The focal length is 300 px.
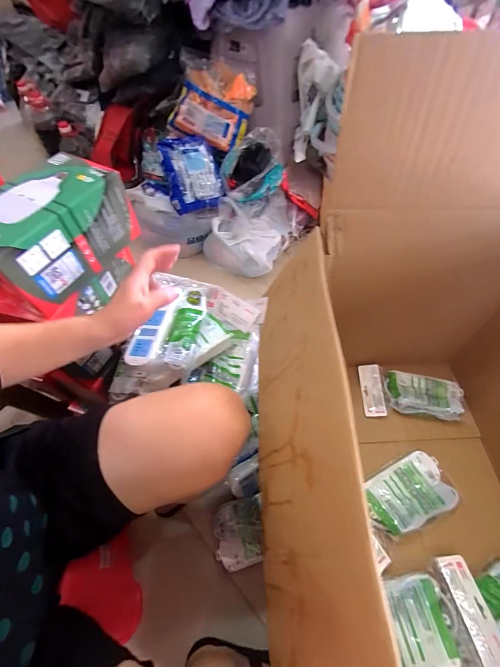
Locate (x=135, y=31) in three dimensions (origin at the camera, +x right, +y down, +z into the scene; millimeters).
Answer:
(-414, -1098, 1073)

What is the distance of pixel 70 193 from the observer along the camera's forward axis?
42.7 centimetres

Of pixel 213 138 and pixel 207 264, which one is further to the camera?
pixel 207 264

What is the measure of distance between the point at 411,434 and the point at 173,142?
43.24 inches

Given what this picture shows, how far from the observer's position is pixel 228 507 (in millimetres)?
684

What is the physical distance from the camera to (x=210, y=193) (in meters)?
1.003

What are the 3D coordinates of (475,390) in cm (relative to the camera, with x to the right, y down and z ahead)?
(59.4, 14.8, 77.6)

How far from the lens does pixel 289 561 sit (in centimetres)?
34.7

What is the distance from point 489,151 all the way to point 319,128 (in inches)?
30.75

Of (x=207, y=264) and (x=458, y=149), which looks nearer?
(x=458, y=149)

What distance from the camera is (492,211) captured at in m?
0.479

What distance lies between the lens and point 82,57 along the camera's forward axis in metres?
1.297

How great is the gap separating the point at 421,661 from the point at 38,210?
0.917 meters

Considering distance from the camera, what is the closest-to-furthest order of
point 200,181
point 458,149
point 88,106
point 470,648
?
1. point 458,149
2. point 470,648
3. point 200,181
4. point 88,106

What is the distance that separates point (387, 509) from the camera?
647 mm

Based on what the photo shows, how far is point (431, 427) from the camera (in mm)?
772

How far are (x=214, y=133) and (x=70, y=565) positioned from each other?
1149 millimetres

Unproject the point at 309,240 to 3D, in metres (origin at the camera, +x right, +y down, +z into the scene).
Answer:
(0.099, -0.153, 0.487)

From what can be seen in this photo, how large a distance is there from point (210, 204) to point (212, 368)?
64.2 cm

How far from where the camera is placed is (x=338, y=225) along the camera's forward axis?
518 millimetres

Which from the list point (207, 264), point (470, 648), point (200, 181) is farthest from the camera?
point (207, 264)

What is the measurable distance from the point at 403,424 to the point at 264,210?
82.8 centimetres

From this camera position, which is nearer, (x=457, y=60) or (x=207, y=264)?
(x=457, y=60)
